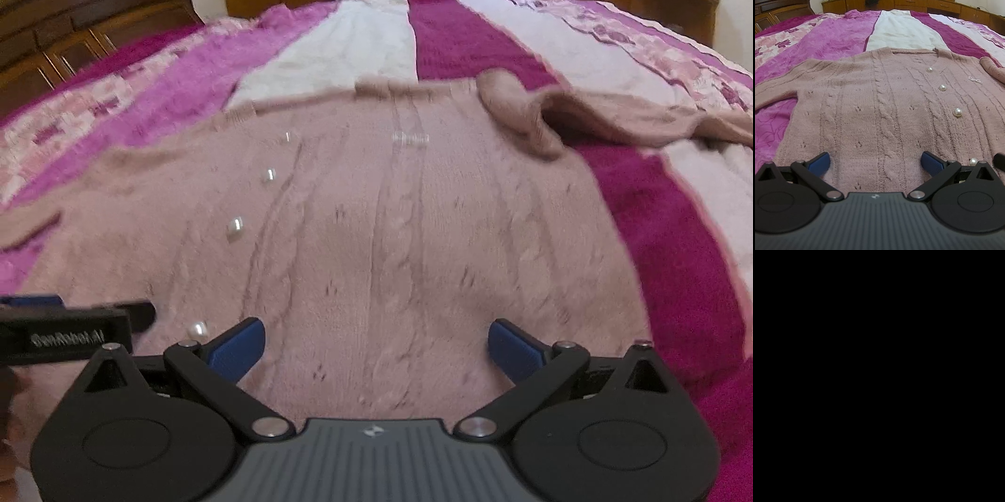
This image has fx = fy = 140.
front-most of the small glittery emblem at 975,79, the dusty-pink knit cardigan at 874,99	dusty-pink knit cardigan
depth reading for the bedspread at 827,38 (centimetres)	47.0
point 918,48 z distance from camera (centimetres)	38.2
